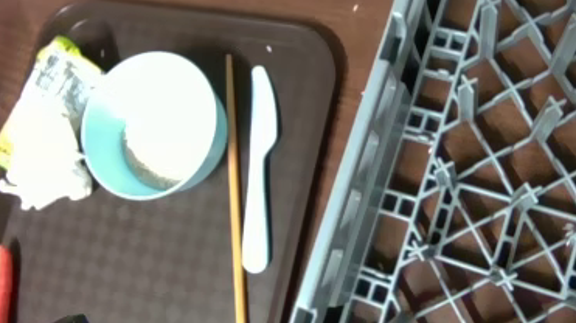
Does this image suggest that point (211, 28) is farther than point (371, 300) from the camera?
Yes

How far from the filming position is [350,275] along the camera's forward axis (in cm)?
35.7

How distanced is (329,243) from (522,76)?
0.20 m

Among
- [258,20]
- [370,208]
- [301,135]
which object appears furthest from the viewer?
[258,20]

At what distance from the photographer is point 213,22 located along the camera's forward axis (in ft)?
1.54

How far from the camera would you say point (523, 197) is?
0.28 meters

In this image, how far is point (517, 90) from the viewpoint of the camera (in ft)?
1.17

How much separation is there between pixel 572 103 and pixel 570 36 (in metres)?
0.08

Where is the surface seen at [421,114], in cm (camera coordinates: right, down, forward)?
(10.3, -3.6, 37.8)

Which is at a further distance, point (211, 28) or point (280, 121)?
point (211, 28)

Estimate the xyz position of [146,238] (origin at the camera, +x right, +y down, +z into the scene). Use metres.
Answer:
(-0.119, 0.066, 0.453)

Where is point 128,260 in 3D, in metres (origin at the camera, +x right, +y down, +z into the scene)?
(-0.135, 0.085, 0.456)

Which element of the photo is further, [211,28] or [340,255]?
[211,28]

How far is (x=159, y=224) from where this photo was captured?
0.45m

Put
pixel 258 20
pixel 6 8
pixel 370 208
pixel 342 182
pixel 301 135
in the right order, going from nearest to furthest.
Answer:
pixel 342 182
pixel 370 208
pixel 301 135
pixel 258 20
pixel 6 8

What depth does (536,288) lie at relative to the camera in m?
0.32

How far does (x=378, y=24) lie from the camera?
16.49 inches

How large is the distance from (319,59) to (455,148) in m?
0.14

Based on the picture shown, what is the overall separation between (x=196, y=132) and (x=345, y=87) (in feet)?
0.43

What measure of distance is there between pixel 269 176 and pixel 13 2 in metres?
0.34

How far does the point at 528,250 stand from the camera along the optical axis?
33.8 centimetres

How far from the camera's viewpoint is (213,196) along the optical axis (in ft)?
1.44

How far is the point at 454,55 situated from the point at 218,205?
22.8 cm
